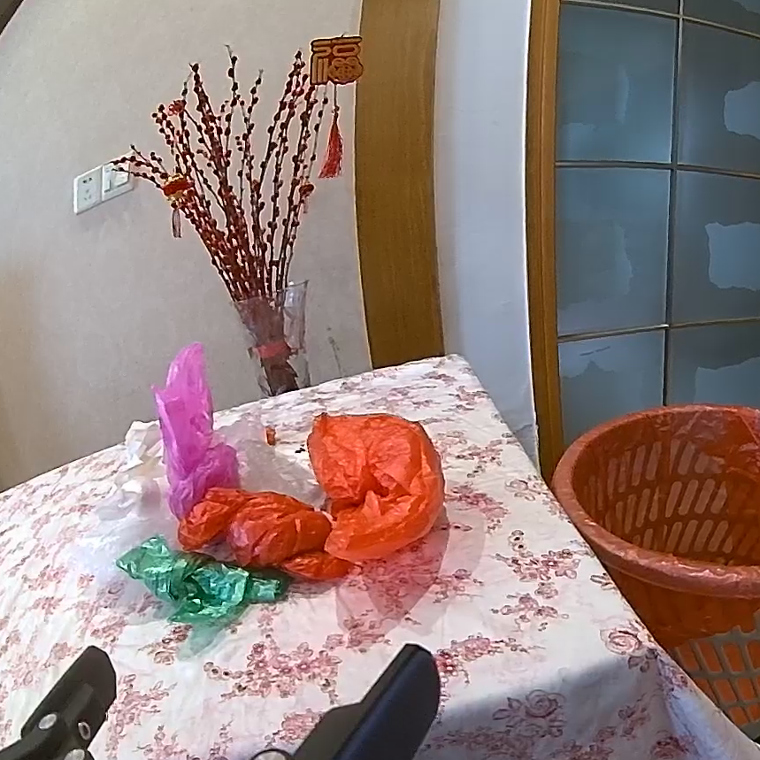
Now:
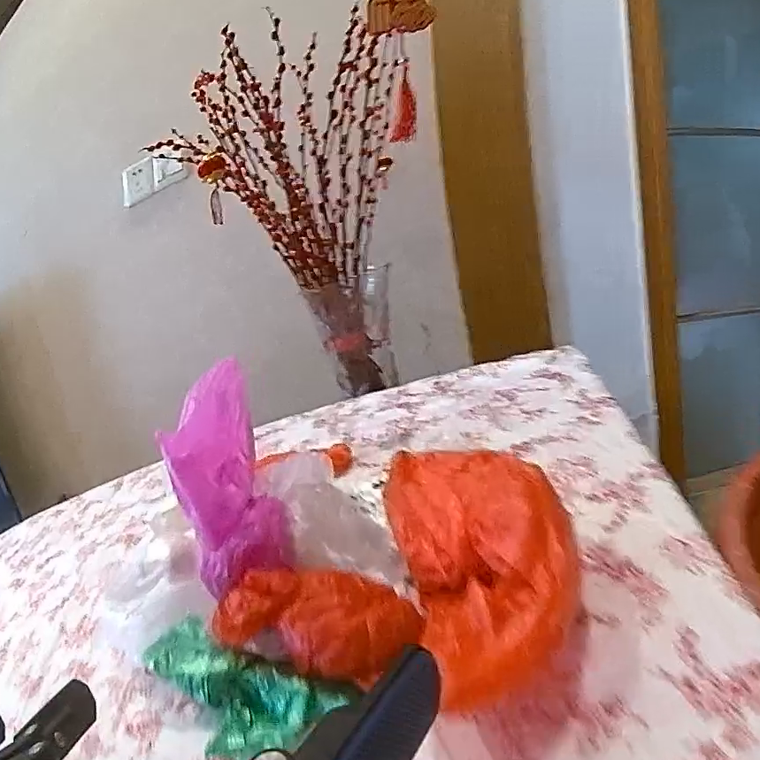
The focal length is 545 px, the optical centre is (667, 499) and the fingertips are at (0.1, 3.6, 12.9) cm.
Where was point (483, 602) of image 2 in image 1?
[376, 502]
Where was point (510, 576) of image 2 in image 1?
[395, 488]
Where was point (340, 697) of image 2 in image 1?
[272, 582]
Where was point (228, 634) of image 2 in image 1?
[192, 535]
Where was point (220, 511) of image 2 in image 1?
[190, 450]
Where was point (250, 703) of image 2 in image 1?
[202, 594]
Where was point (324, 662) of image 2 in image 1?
[262, 550]
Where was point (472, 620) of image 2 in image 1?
[367, 512]
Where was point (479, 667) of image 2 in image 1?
[367, 536]
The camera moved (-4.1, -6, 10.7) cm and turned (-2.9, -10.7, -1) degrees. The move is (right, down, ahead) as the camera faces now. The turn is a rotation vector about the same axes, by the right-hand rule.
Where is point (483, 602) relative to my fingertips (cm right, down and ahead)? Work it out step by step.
Match in image 1: (376, 502)
Lens distortion: large, but it has little effect on this depth
Corrected for the turn = (376, 502) rotated by (2.9, 10.7, 1) degrees = (496, 471)
Disparity in y = 471 - 602 = -131 px
Pixels from centre = 471 - 499 = -28 px
Depth = (focal length · move down - pixels from centre · move ahead) / disparity = (545 · (-6) - (-28) · 10.7) / (-131) = (-3270 - (-299.6)) / (-131) = -2970.4 / (-131) = 22.7 cm
Right of the camera ≈ -8.1 cm
Down from the camera ≈ 4.5 cm
Offset = (right, down, depth) - fingertips = (-8.1, 4.5, 22.7) - (0.1, 3.6, 12.9) = (-8.2, 0.9, 9.8) cm
Is that point where the fingertips would close? no
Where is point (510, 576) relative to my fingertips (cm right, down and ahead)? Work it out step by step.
Match in image 1: (395, 488)
Lens distortion: large, but it has little effect on this depth
Corrected for the turn = (395, 488) rotated by (2.9, 10.7, 1) degrees = (513, 458)
Disparity in y = 458 - 576 = -118 px
Pixels from centre = 458 - 499 = -41 px
Depth = (focal length · move down - pixels from centre · move ahead) / disparity = (545 · (-6) - (-41) · 10.7) / (-118) = (-3270 - (-438.7)) / (-118) = -2831.3 / (-118) = 24.0 cm
Right of the camera ≈ -7.2 cm
Down from the camera ≈ 3.6 cm
Offset = (right, down, depth) - fingertips = (-7.2, 3.6, 24.0) - (0.1, 3.6, 12.9) = (-7.3, 0.0, 11.1) cm
Is that point where the fingertips would close? no
